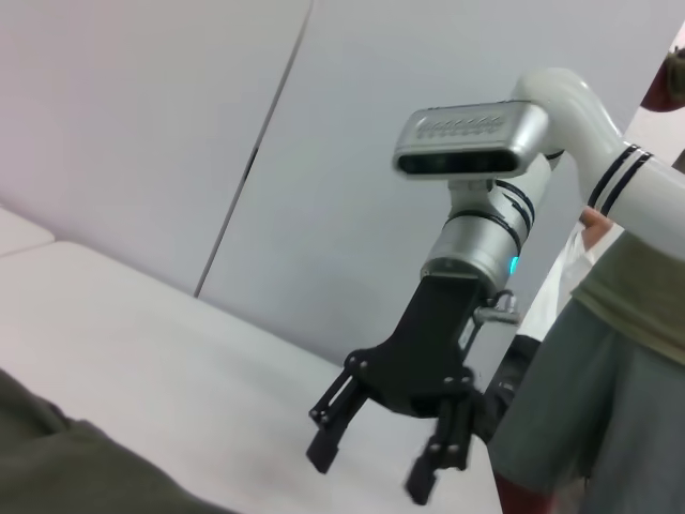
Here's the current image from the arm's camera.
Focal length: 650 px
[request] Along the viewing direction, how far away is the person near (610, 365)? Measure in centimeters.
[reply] Approximately 94cm.
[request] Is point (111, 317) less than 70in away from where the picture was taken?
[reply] Yes.
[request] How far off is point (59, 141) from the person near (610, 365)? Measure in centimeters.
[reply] approx 80cm
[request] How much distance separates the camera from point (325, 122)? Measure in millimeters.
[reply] Depth: 774mm.
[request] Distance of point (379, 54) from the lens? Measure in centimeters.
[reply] 75cm.
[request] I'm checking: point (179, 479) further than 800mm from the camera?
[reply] No.
